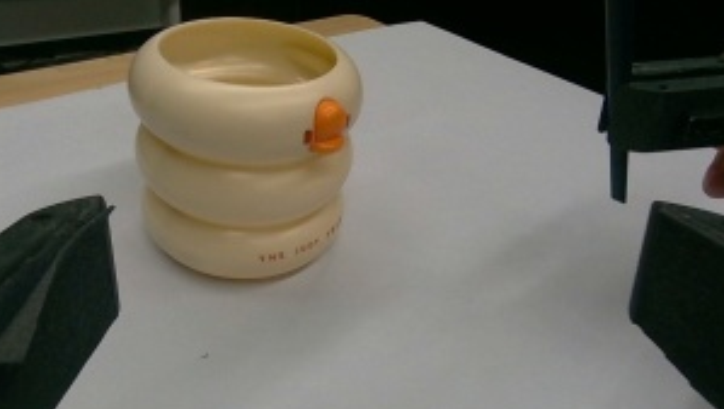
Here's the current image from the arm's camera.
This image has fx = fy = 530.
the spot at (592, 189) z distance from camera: 0.376 m
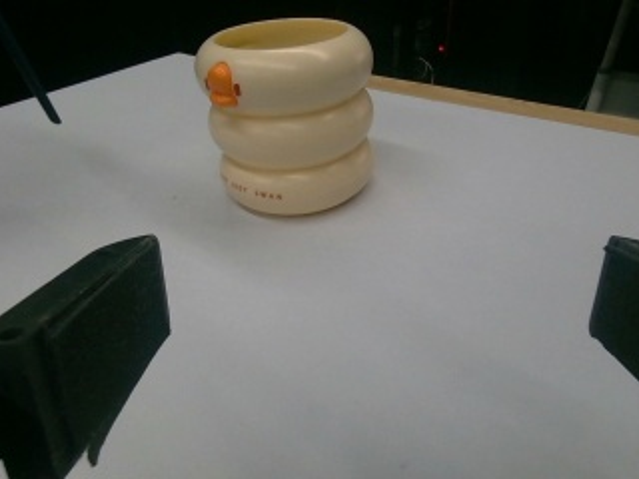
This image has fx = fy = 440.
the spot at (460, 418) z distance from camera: 0.159 m
